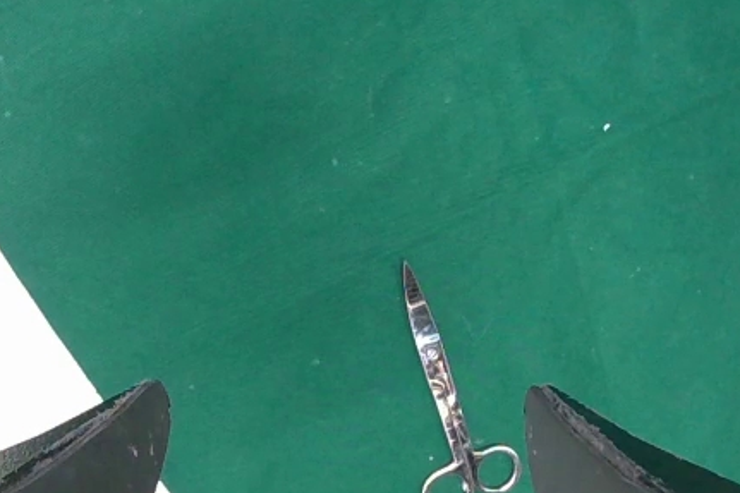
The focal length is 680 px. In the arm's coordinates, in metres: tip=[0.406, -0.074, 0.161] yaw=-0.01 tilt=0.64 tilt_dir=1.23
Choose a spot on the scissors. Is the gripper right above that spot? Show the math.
Scissors: at (467, 459)
Where the gripper would land: (282, 266)
Gap right in the picture ≈ 0.089 m
Gap up in the picture ≈ -0.102 m
Picture right, in the arm's axes = (cos(yaw), sin(yaw)) = (cos(-0.01), sin(-0.01)) = (1.000, -0.010)
Picture up, in the arm's axes = (-sin(yaw), cos(yaw)) = (0.010, 1.000)
Move = gap right · picture right + gap up · picture up = 0.089 · (1.000, -0.010) + (-0.102) · (0.010, 1.000) = (0.088, -0.103) m
Target = tip + move = (0.406, -0.074) + (0.088, -0.103) = (0.494, -0.177) m
Length of the move = √(0.088² + (-0.103)²) = 0.135 m
Lined up (within 0.02 m)? 0.135 ≥ 0.02, so no
